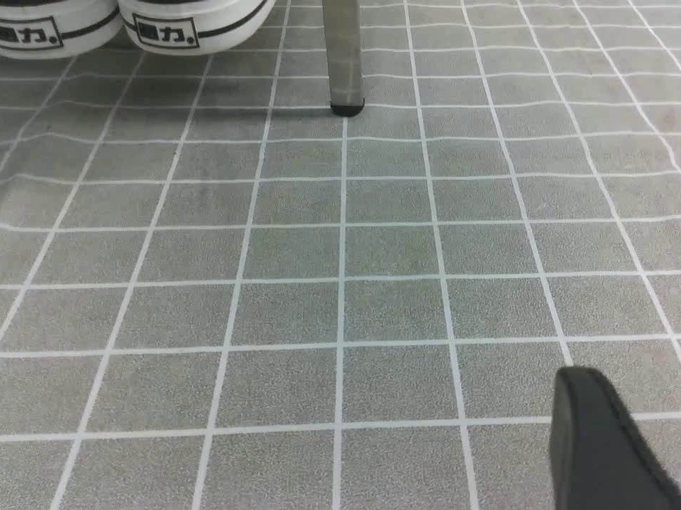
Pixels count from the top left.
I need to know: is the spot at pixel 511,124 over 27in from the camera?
no
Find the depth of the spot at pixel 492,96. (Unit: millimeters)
approx. 428mm
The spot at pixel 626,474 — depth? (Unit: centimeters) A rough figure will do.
approx. 8cm
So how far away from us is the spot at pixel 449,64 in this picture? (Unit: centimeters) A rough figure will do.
approx. 46cm
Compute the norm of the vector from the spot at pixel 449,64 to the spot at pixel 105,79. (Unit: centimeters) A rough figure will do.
approx. 24cm
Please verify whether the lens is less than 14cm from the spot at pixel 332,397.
no
